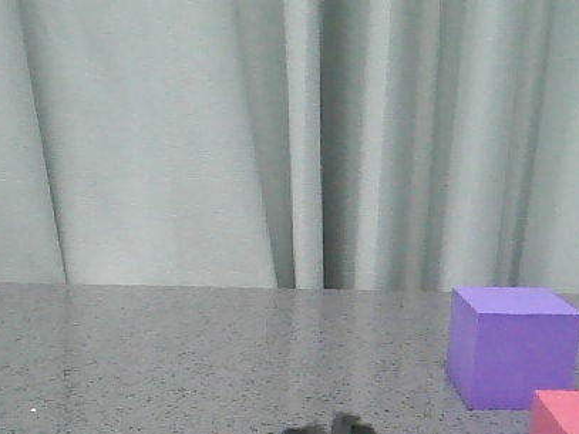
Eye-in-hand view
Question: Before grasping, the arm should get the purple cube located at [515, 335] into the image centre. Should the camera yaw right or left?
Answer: right

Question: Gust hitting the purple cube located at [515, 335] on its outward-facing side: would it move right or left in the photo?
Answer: left

